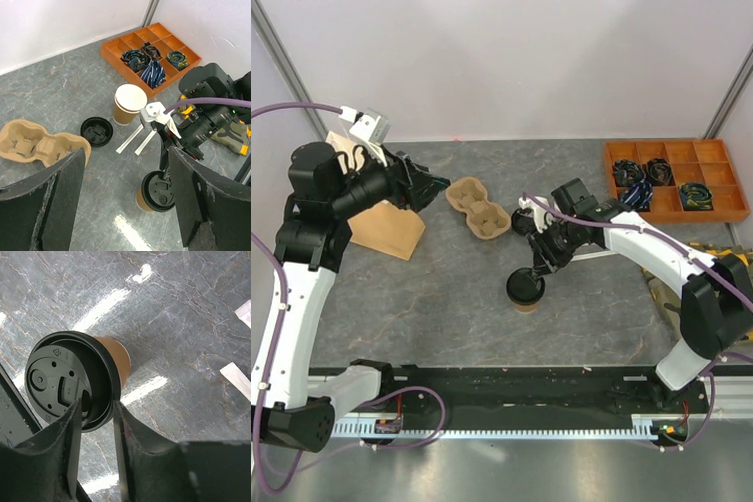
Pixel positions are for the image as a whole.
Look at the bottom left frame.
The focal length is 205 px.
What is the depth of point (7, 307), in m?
0.292
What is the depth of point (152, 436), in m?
0.083
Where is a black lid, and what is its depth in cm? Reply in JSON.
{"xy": [52, 382], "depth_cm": 16.0}
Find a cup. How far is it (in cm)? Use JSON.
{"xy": [119, 359], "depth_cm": 19.3}
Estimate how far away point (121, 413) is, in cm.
11.4
